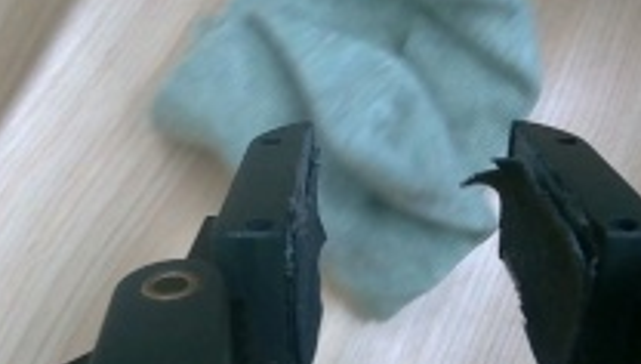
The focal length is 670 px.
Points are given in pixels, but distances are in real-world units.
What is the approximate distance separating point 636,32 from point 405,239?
0.11 meters

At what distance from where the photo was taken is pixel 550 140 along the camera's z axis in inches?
3.97

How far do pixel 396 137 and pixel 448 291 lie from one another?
0.185 feet

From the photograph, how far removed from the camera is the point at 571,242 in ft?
0.26

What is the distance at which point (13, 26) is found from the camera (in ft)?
0.55

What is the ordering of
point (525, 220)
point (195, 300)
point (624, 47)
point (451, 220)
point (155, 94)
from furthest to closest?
1. point (624, 47)
2. point (155, 94)
3. point (451, 220)
4. point (525, 220)
5. point (195, 300)

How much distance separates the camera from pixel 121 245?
0.16 meters

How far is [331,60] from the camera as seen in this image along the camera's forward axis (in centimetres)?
14.6

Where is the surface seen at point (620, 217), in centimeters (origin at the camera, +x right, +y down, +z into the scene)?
(3.5, 0.4, 7.6)

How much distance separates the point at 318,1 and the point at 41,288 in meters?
0.09

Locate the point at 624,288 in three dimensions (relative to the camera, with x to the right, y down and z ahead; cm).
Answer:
(3.5, 1.2, 7.5)

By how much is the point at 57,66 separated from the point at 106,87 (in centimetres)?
1.3

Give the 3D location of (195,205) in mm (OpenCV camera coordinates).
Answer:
(-31, 6, 169)

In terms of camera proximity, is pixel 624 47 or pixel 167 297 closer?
pixel 167 297

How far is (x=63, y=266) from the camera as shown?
0.527 ft

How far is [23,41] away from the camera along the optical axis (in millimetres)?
167

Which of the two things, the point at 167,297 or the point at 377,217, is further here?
the point at 377,217

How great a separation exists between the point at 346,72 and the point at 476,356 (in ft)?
0.28

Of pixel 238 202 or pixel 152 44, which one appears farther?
pixel 152 44

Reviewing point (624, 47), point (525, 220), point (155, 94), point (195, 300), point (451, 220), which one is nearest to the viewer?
point (195, 300)

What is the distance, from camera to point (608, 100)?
19.8 centimetres

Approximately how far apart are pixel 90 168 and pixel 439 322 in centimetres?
9.7

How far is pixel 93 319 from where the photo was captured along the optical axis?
0.526 ft
